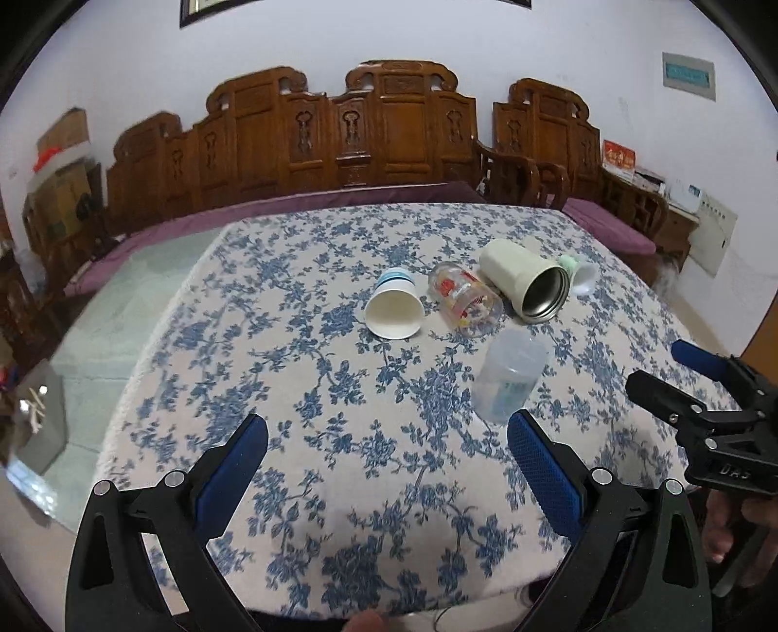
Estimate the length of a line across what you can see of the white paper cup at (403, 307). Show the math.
Physical span ≈ 6.6 cm
Edge pixels: (373, 294), (423, 317)
Span in the image = √((423 - 373)² + (317 - 294)²) = 55 px
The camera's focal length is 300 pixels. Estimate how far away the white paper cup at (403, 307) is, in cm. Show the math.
Depth = focal length · physical span / span in the image = 300 · 6.6 / 55 = 36.0 cm
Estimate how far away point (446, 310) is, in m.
0.40
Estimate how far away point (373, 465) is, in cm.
25.3
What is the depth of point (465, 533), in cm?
20.2
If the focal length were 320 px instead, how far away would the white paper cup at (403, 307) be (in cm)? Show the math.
Depth = focal length · physical span / span in the image = 320 · 6.6 / 55 = 38.4 cm
